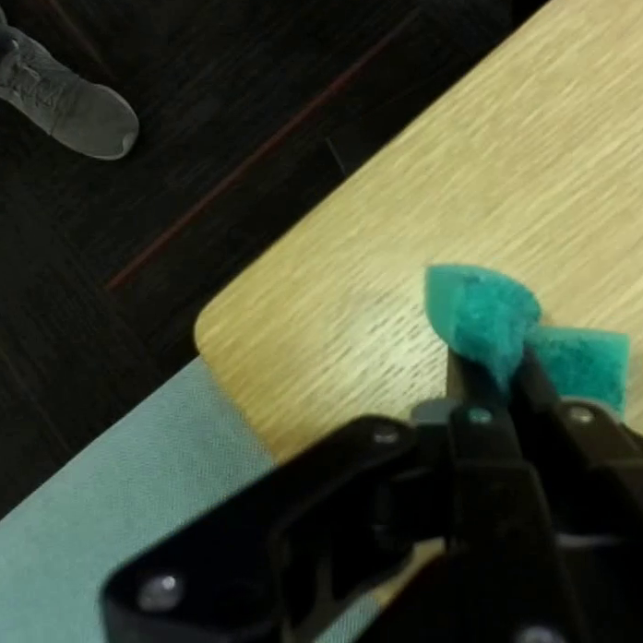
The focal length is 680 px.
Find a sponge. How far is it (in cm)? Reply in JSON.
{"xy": [481, 304], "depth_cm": 15.4}
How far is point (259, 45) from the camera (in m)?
0.983
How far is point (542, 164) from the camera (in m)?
0.191
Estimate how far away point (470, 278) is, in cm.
15.9
